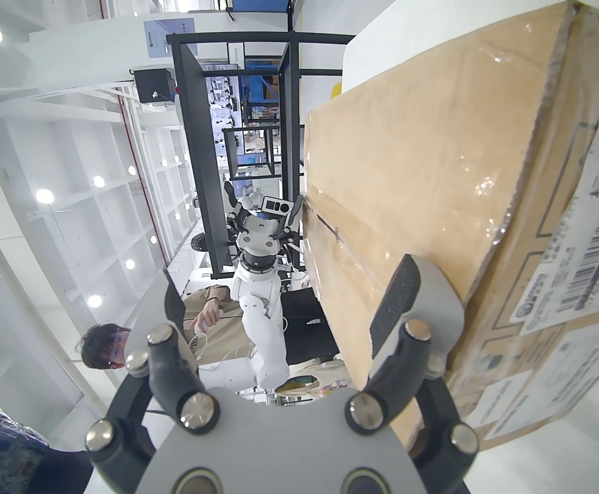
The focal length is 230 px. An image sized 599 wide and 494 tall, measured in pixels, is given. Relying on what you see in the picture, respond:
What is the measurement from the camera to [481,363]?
95mm

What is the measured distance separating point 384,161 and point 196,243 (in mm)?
1984

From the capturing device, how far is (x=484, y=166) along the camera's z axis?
0.073 meters

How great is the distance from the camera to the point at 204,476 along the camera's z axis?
5.0 cm

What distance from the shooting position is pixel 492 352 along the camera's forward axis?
0.092 m

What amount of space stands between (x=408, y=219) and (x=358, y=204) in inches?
2.06

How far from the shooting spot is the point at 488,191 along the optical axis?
73 mm

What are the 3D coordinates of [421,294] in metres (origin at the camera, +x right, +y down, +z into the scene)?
(0.042, 0.016, 0.073)

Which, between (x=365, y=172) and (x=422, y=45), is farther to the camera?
(x=422, y=45)

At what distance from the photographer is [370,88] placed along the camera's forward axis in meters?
0.135

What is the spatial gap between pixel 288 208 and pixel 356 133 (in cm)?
29.3

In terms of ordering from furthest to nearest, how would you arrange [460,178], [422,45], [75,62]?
1. [75,62]
2. [422,45]
3. [460,178]

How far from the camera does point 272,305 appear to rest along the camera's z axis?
48.5 centimetres

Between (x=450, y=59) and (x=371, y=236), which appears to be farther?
(x=371, y=236)

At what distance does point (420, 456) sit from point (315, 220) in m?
0.258

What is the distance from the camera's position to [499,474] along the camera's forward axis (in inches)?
9.22

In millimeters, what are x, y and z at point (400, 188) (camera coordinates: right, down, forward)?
(50, -27, 103)

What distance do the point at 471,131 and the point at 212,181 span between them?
93.8 cm

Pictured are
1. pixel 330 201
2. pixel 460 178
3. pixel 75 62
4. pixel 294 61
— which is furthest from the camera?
pixel 75 62

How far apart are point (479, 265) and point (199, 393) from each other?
0.099m

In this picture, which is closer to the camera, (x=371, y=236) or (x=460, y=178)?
(x=460, y=178)

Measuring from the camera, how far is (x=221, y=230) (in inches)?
39.56

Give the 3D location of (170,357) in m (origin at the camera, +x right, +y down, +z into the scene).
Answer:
(-0.037, 0.033, 0.067)
